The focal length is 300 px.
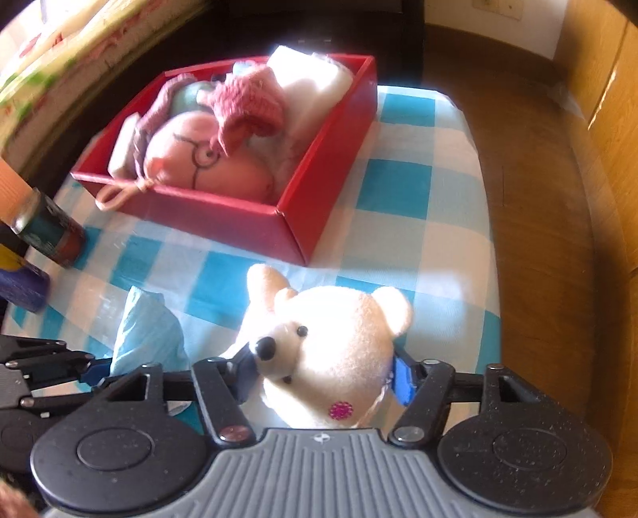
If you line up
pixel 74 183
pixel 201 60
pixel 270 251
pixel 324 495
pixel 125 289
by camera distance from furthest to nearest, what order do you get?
pixel 201 60 → pixel 74 183 → pixel 125 289 → pixel 270 251 → pixel 324 495

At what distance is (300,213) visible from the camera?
0.549ft

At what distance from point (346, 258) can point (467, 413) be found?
130 mm

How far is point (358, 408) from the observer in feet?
0.364

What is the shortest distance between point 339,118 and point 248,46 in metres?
0.716

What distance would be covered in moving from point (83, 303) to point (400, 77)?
0.774 meters

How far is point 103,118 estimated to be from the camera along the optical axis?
1.315 ft

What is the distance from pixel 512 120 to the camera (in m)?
0.579

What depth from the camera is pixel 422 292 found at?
18.8 centimetres

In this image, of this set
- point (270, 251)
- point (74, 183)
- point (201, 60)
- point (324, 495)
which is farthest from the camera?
point (201, 60)

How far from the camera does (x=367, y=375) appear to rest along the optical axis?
110 mm

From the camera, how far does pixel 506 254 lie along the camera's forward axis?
455 millimetres

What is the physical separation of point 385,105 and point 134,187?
0.804ft

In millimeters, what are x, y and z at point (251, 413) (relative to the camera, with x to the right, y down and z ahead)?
(-45, 88, 175)

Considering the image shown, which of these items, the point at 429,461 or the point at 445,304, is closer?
the point at 429,461

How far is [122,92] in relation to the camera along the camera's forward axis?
0.416 meters

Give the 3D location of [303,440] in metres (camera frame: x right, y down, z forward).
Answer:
(-0.004, 0.034, 0.056)

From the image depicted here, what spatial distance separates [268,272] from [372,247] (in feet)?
0.295

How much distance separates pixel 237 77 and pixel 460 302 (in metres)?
0.208

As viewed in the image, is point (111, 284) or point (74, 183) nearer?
point (111, 284)

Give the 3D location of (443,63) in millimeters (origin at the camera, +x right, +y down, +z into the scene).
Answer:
(388, -684, 707)

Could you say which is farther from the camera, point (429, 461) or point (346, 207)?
point (346, 207)

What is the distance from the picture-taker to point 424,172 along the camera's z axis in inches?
8.74
